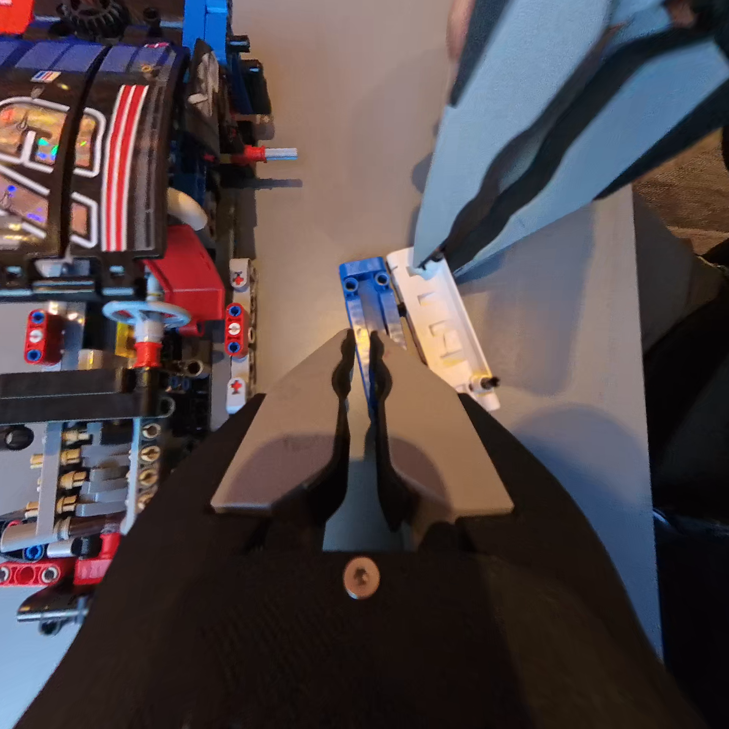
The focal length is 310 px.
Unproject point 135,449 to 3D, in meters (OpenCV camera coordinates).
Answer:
(-0.080, 0.029, 0.106)

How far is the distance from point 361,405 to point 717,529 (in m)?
0.187

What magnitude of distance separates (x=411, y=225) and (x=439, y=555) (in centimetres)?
15.7

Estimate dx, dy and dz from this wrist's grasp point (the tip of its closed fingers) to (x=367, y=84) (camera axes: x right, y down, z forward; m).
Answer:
(0.002, -0.147, 0.025)

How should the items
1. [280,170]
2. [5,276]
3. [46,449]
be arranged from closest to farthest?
[5,276], [46,449], [280,170]

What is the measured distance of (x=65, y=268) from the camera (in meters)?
0.086

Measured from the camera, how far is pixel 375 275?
0.502ft

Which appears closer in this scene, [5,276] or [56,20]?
[5,276]

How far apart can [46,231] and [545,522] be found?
142mm

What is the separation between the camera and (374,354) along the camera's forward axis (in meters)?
0.123

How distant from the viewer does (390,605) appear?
47 mm

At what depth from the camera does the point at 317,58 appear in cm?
17.8

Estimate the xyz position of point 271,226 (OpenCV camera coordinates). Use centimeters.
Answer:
(-4.9, -7.3, 16.1)

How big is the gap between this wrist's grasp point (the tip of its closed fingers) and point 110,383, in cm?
9.9

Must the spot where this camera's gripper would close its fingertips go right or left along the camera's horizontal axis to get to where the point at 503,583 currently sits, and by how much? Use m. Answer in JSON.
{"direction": "right", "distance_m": 0.023}

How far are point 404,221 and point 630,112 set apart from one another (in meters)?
0.094

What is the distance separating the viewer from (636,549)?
0.479 ft

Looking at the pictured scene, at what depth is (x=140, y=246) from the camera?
0.279 feet

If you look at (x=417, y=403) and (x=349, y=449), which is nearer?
(x=417, y=403)

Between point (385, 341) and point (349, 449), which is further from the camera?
point (349, 449)

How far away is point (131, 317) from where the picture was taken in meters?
0.103

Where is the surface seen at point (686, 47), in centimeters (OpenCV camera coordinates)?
(8.8, -8.6, 8.3)

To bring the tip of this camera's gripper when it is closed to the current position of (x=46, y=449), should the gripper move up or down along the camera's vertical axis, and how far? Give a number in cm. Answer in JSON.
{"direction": "down", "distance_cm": 4.4}

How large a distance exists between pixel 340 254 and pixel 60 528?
156 millimetres

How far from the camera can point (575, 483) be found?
0.150m

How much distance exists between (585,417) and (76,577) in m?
0.224

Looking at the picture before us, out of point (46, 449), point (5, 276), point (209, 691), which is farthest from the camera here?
point (46, 449)
